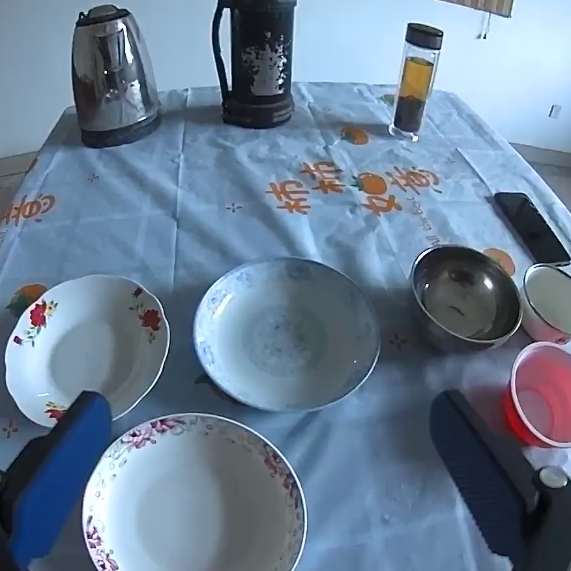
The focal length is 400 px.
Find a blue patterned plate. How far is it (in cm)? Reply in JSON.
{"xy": [285, 335], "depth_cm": 40.2}
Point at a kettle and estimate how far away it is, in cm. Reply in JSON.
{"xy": [115, 87], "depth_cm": 60.0}
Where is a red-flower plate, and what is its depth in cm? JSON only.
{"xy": [96, 332], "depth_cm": 39.8}
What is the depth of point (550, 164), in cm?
232.8
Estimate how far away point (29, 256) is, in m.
0.476
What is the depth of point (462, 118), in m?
0.782
